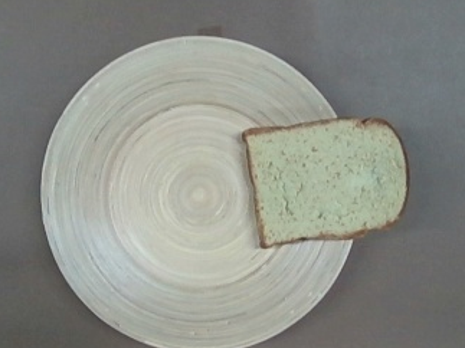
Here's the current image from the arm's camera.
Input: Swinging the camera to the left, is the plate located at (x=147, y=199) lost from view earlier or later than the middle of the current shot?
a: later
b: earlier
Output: a
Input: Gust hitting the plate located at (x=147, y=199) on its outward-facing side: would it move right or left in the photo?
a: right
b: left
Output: a
